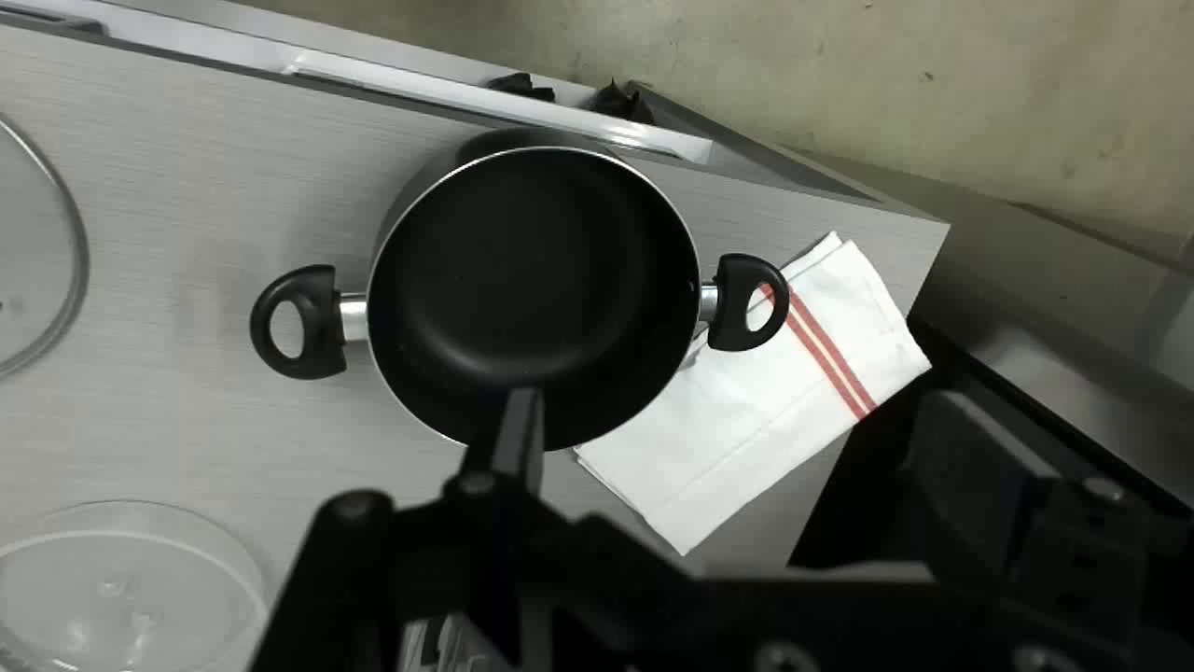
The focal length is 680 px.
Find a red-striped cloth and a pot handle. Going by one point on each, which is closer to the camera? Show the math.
Red-striped cloth: at (756, 407), depth ≈ 68.7 cm
Pot handle: at (743, 272), depth ≈ 51.3 cm
Compare the depths: 51.3 < 68.7
Closer: pot handle
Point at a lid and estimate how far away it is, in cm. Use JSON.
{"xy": [43, 239], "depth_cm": 47.9}
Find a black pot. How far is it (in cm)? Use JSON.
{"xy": [536, 292], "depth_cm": 57.7}
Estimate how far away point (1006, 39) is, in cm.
153.6
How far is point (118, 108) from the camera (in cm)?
46.1
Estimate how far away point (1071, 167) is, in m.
1.73
